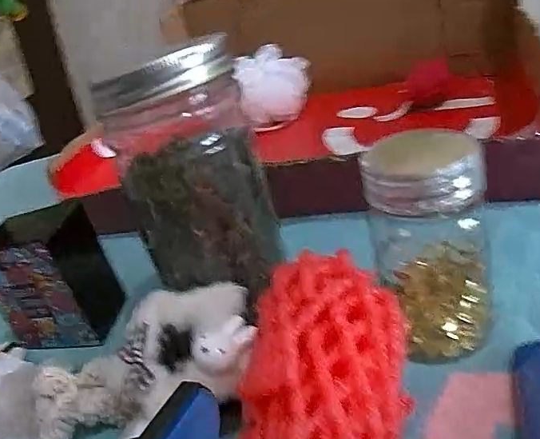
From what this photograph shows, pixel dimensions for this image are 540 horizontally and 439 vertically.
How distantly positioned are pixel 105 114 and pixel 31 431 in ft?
0.474

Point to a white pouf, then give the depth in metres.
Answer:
(271,77), 0.443 metres

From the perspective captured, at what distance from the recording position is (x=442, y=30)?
1.452 ft

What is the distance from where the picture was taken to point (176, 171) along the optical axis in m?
0.174

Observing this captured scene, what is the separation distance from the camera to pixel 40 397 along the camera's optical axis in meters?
0.193

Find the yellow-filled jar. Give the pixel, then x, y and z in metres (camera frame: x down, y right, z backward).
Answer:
(435, 245), at (0.008, 0.053, -0.153)

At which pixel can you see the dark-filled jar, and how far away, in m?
[194,173], 0.176 m

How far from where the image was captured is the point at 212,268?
192 mm

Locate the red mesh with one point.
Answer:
(326, 390)

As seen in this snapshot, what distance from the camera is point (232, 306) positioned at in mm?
178

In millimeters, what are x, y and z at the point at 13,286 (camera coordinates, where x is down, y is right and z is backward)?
(33, -143, -243)

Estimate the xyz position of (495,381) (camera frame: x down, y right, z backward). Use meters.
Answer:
(0.058, 0.079, -0.156)

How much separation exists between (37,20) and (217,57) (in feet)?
5.816

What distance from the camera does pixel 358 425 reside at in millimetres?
117

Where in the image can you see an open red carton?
(395,77)

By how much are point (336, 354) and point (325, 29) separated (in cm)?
42.6

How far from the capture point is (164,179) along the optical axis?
0.176m

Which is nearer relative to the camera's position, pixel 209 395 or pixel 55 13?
pixel 209 395

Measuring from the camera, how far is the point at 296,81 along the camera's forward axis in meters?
0.453

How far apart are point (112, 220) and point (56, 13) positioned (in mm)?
1667

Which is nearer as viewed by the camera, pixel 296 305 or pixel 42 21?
pixel 296 305
